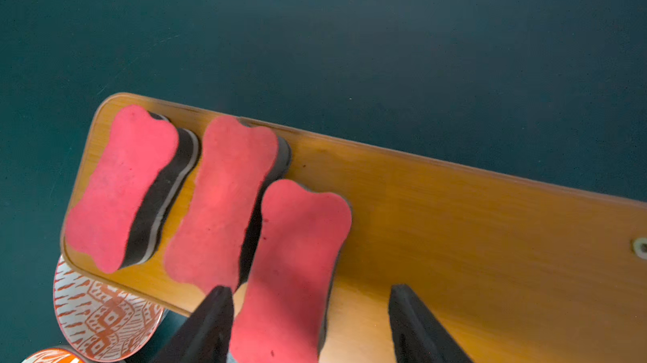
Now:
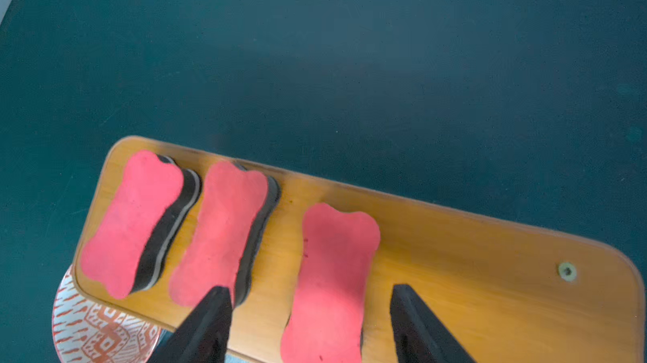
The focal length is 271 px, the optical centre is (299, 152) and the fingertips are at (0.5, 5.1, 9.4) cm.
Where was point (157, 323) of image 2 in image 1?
[156, 299]
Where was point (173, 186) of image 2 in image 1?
[167, 146]
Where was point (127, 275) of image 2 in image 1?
[117, 247]
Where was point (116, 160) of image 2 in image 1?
[104, 119]
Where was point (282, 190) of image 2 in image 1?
[294, 152]
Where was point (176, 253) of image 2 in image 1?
[173, 223]
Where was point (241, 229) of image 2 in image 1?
[246, 196]
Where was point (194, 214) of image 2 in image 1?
[192, 179]
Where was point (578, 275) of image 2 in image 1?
out of view
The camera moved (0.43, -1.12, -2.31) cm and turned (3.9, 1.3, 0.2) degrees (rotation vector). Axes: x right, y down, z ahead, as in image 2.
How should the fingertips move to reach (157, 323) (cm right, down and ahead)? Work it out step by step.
In image 1: (156, 299)
Lens distortion: small
Corrected for the turn = (156, 299) rotated by (-3.9, -1.3, -0.2) degrees = (142, 326)
Shift in x = 142 - 157 = -15 px
Pixels from centre = 142 - 299 = -157 px
Depth = (focal length · move right - pixels from centre · move ahead) / shift = (271 · 0.43 - (-157) · (-2.31)) / (-15) = (116.53 - 362.67) / (-15) = -246.14 / (-15) = 16.4 cm
Right of the camera ≈ -8.6 cm
Down from the camera ≈ 9.7 cm
Offset = (right, down, depth) - fingertips = (-8.6, 9.7, 16.4) - (0.5, 5.1, 9.4) = (-9.1, 4.6, 7.0) cm
If I closed now, would that point be between the fingertips? no
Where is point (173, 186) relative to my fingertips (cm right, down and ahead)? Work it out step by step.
In image 1: (167, 146)
Lens distortion: small, but non-square pixels can throw off triangulation
Depth ≈ 15.0 cm
Right of the camera = (x - centre x) · depth / focal length = (173 - 299) · 15.0 / 271 = -7.0 cm
Down from the camera = (y - centre y) · depth / focal length = (186 - 152) · 15.0 / 271 = 1.9 cm
Offset = (right, down, depth) - fingertips = (-7.0, 1.9, 15.0) - (0.5, 5.1, 9.4) = (-7.5, -3.2, 5.6) cm
If I closed now, would that point be between the fingertips? no
